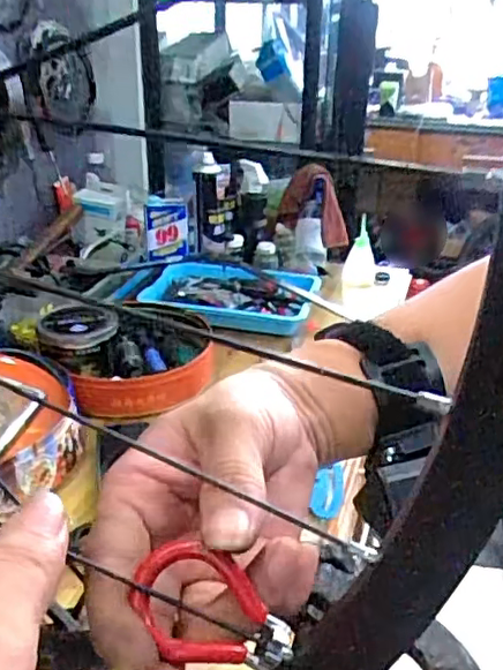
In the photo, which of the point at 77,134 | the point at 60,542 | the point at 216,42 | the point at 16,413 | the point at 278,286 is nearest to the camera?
the point at 60,542

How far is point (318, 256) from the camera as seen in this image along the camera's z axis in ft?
5.080

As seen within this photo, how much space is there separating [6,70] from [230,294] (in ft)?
1.867

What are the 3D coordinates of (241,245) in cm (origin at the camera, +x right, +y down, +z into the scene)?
(-2.1, -19.6, 150.7)

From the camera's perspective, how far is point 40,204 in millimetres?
1384

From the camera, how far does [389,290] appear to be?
156.4 centimetres

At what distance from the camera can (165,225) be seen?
1.437 metres

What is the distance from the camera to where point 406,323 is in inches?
13.20

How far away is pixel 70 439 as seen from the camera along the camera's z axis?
881 mm

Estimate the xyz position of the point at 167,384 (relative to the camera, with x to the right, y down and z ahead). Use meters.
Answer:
(-0.124, 0.073, 1.005)

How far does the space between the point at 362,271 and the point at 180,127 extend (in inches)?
21.50

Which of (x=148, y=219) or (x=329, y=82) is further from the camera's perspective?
(x=329, y=82)

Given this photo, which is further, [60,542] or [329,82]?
[329,82]

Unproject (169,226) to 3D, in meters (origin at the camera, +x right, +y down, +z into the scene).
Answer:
(-0.172, -0.226, 1.439)

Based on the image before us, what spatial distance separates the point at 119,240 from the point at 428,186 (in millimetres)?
1245

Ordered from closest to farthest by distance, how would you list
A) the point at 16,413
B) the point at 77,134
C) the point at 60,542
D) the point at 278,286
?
1. the point at 60,542
2. the point at 16,413
3. the point at 278,286
4. the point at 77,134

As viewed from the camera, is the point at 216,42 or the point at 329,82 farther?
the point at 329,82

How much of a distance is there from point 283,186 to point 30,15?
605 mm

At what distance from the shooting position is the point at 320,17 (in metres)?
1.909

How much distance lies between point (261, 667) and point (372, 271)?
135.2 centimetres

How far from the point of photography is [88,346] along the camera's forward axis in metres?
1.022

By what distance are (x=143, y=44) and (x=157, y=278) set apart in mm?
459

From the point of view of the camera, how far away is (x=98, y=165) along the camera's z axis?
158.3cm
